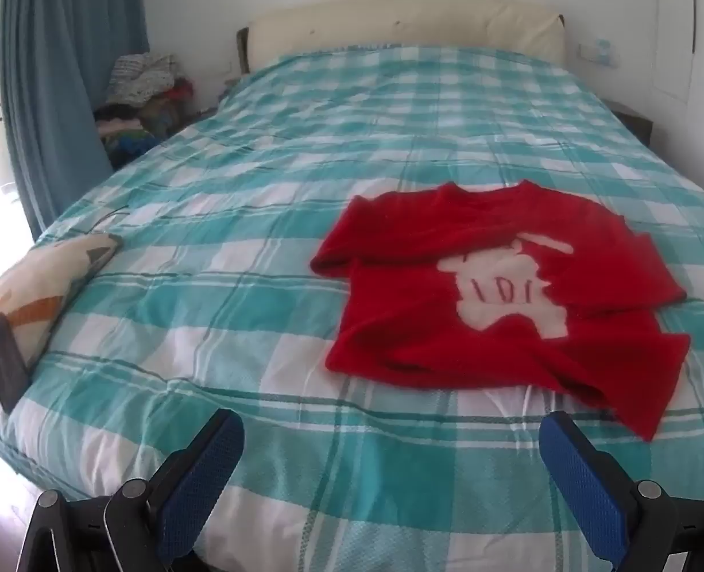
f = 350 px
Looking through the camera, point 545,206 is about 44.8 centimetres away.
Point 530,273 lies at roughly 35.9 centimetres from the camera.
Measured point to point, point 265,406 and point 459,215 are 34.3 centimetres apart.
